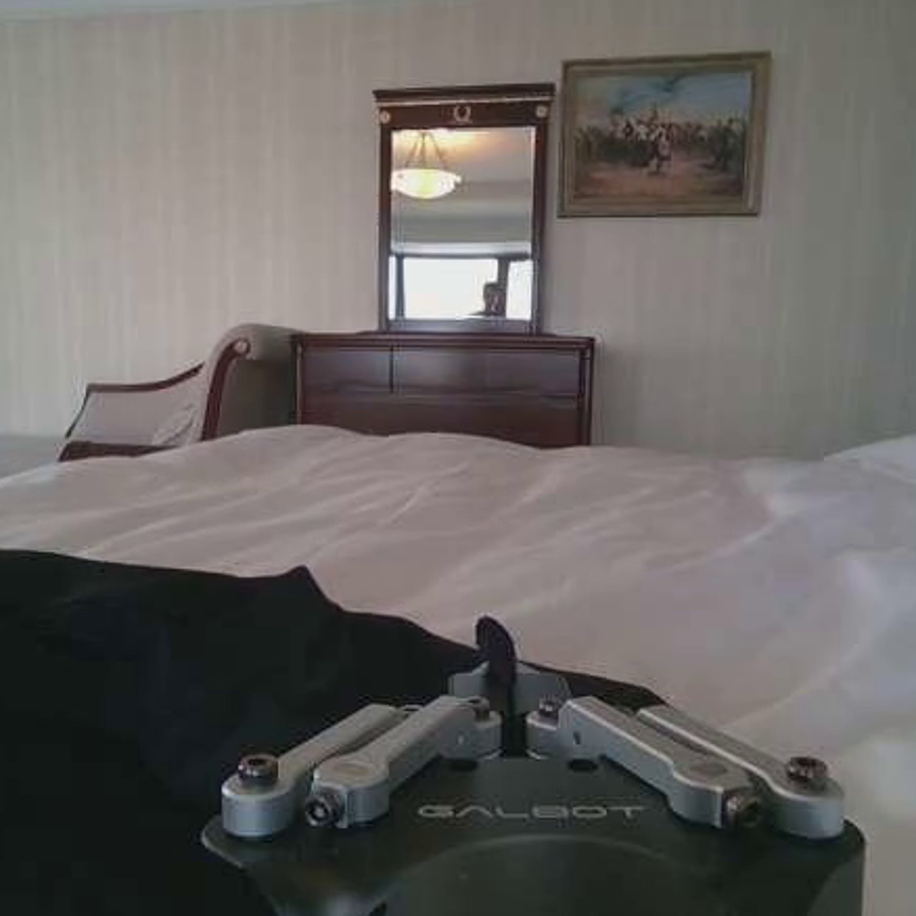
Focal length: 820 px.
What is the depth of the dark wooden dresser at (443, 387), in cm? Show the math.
Physical span ~ 112.7 cm
Opposite edges: (298, 383), (591, 392)
Apparent span = sqrt((591 - 298)**2 + (392 - 383)**2) = 293 px
Distance = focal length * physical span / apparent span = 820 * 112.7 / 293 = 315.4 cm
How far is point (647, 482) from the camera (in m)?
1.039
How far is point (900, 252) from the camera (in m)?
3.215
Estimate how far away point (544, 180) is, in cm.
337.2
